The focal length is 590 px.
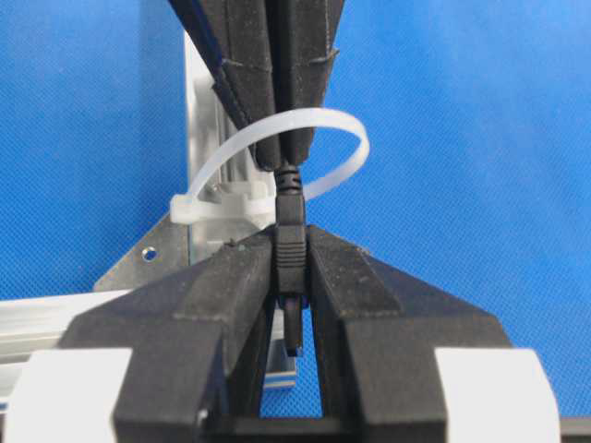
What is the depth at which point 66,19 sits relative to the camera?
0.24m

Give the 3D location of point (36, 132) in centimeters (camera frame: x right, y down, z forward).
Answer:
(-9.3, -3.2, 21.9)

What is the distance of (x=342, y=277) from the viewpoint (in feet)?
0.33

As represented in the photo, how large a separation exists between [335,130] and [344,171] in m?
0.07

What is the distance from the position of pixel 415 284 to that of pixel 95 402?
5.1 cm

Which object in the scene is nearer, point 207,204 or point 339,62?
point 207,204

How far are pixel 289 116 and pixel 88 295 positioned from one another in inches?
3.28

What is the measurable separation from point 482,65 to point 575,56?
41 mm

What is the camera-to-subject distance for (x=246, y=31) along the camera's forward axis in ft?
0.39

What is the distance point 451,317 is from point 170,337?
0.04 m

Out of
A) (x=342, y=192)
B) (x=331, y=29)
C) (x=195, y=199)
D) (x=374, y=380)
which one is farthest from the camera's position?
(x=342, y=192)

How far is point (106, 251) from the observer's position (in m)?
0.20

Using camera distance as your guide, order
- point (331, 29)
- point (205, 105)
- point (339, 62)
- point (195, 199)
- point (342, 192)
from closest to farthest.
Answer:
point (331, 29) → point (195, 199) → point (205, 105) → point (342, 192) → point (339, 62)

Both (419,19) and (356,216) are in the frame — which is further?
(419,19)

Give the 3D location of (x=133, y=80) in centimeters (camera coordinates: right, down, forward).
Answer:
(-5.9, -5.4, 23.1)

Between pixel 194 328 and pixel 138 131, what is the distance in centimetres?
16.1

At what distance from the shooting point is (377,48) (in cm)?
24.2

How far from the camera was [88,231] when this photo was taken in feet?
0.67

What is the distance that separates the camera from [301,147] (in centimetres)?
15.4

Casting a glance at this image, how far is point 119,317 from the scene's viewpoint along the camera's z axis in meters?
0.07

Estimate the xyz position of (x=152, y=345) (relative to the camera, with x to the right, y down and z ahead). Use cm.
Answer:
(-1.6, 1.5, 7.0)

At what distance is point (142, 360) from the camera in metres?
0.07

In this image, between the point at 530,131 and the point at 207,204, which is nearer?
the point at 207,204
